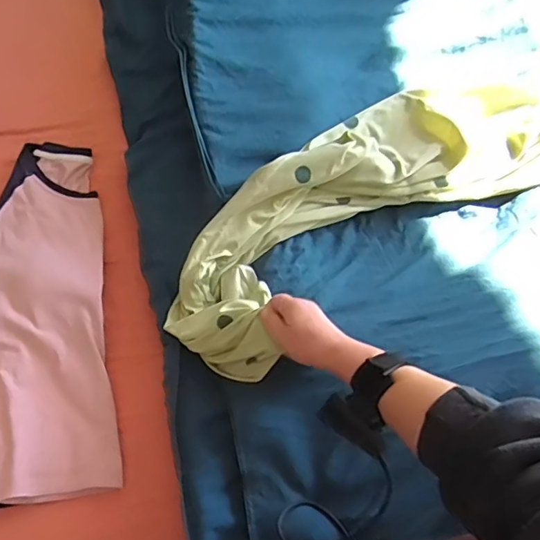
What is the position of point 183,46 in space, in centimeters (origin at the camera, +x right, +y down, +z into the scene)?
(-12.8, -31.7, 81.1)

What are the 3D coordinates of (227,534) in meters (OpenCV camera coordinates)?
(-0.052, 0.330, 0.639)

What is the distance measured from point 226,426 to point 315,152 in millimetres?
370

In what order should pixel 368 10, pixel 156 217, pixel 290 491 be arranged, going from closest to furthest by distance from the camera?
pixel 290 491 < pixel 156 217 < pixel 368 10

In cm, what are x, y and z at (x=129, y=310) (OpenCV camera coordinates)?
(-20.9, 6.1, 78.5)

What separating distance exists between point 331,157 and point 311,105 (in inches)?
4.27

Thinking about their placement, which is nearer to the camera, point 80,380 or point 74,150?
point 80,380

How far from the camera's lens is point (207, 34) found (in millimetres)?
824

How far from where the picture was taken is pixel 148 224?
0.799 m

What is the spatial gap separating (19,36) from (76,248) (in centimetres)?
45.9

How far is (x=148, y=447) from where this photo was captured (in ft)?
2.341

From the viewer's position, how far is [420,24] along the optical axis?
3.110 feet

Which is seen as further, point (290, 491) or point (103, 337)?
point (103, 337)

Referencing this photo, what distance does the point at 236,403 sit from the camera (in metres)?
0.678

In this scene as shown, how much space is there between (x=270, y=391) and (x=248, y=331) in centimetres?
10.5

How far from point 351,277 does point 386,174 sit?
0.145 m

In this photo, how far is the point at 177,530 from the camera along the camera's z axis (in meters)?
0.677

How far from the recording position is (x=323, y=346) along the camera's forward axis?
0.556m

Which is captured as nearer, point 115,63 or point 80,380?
point 80,380

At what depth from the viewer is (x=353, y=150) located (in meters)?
0.746

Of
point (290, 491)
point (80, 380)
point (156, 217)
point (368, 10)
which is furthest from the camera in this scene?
point (368, 10)

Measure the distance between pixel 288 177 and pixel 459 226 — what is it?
25.7cm

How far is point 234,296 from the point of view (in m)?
0.706
